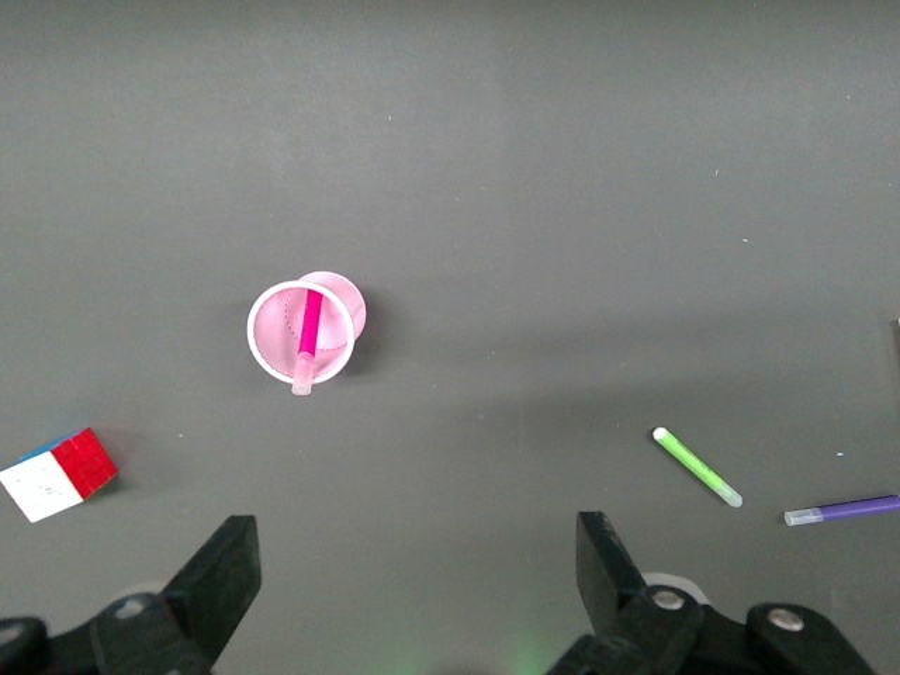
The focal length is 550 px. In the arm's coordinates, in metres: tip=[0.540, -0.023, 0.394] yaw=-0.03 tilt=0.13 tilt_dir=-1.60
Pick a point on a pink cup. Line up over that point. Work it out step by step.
Pink cup: at (276, 315)
Going straight down, the gripper lands at: (444, 320)
Offset right in the picture ≈ -0.156 m
Offset up in the picture ≈ 0.015 m
Picture right, in the arm's axes = (cos(yaw), sin(yaw)) = (cos(-0.03), sin(-0.03)) = (1.000, -0.030)
Picture up, in the arm's axes = (-sin(yaw), cos(yaw)) = (0.030, 1.000)
Move = offset right × picture right + offset up × picture up = -0.156 × (1.000, -0.030) + 0.015 × (0.030, 1.000) = (-0.156, 0.020) m
Target = tip + move = (0.540, -0.023) + (-0.156, 0.020) = (0.384, -0.003) m
Length of the move = √((-0.156)² + 0.020²) = 0.157 m
Lined up to begin with (within 0.02 m)? 0.157 ≥ 0.02, so no
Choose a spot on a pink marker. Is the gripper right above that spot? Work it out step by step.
Pink marker: at (304, 362)
Going straight down, the gripper lands at: (444, 320)
Offset right in the picture ≈ -0.119 m
Offset up in the picture ≈ -0.017 m
Picture right, in the arm's axes = (cos(yaw), sin(yaw)) = (cos(-0.03), sin(-0.03)) = (1.000, -0.030)
Picture up, in the arm's axes = (-sin(yaw), cos(yaw)) = (0.030, 1.000)
Move = offset right × picture right + offset up × picture up = -0.119 × (1.000, -0.030) + (-0.017) × (0.030, 1.000) = (-0.120, -0.013) m
Target = tip + move = (0.540, -0.023) + (-0.120, -0.013) = (0.420, -0.036) m
Length of the move = √((-0.120)² + (-0.013)²) = 0.121 m
Lined up (within 0.02 m)? 0.121 ≥ 0.02, so no
